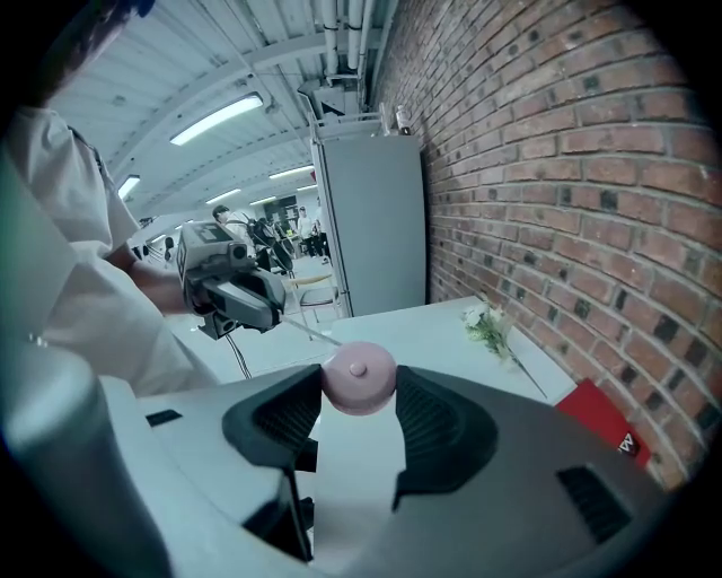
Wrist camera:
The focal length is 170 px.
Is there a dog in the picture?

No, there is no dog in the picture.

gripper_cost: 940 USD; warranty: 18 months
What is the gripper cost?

The gripper cost is 940 USD.

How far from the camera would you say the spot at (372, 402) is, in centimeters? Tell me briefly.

About 9.1 centimeters from the camera.

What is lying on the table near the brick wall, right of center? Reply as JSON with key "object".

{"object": "white flowers"}

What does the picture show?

A fisheye view shows a gripper holding a round pink object over a white table beside a brick wall, with a person holding another device on the left and people in the background.

